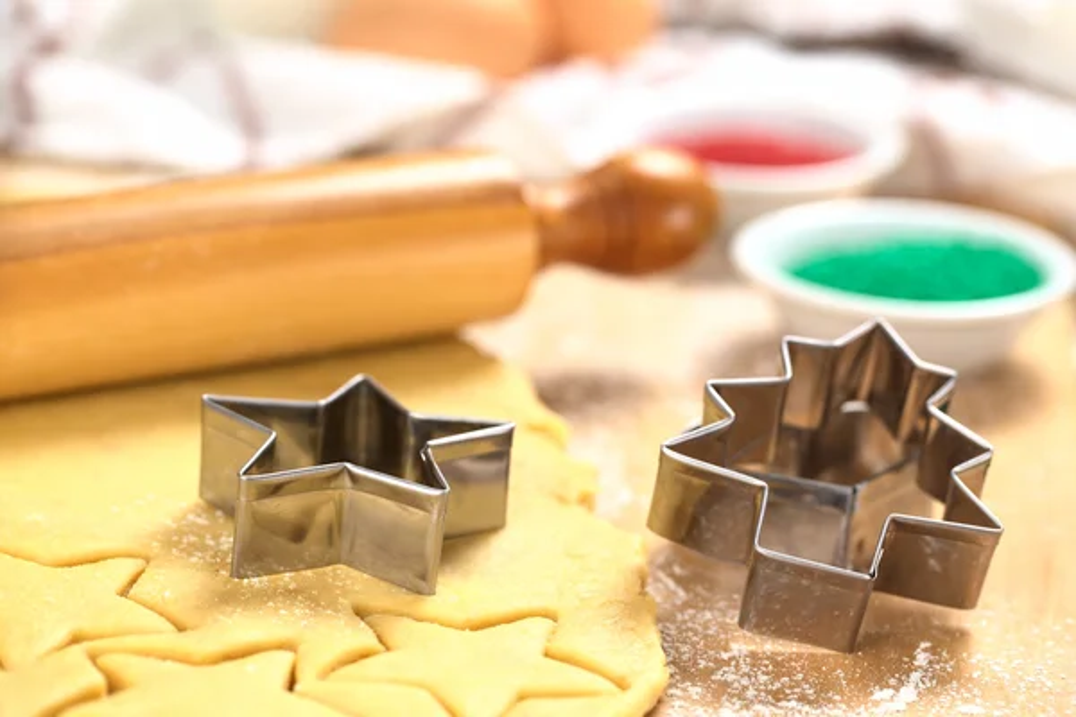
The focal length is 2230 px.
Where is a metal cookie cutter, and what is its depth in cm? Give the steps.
Position in the image: (834, 486)
Endpoints: (655, 486), (981, 490)
Size in the image = sqrt((981 - 655)**2 + (490 - 486)**2) = 326 px
True size ~ 6.8 cm
Distance from the camera = focal length * true size / size in the image = 2230 * 6.8 / 326 = 46.5 cm
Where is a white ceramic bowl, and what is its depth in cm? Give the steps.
Position in the image: (788, 180)
Endpoints: (648, 138), (901, 162)
Size in the image = sqrt((901 - 648)**2 + (162 - 138)**2) = 254 px
True size ~ 7.0 cm
Distance from the camera = focal length * true size / size in the image = 2230 * 7.0 / 254 = 61.5 cm
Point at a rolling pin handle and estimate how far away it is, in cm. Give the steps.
Position in the image: (628, 214)
Endpoints: (538, 228), (716, 199)
Size in the image = sqrt((716 - 538)**2 + (228 - 199)**2) = 180 px
True size ~ 4.4 cm
Distance from the camera = focal length * true size / size in the image = 2230 * 4.4 / 180 = 54.5 cm
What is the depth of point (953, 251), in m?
0.56
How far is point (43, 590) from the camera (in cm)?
42.7
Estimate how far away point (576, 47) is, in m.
0.69
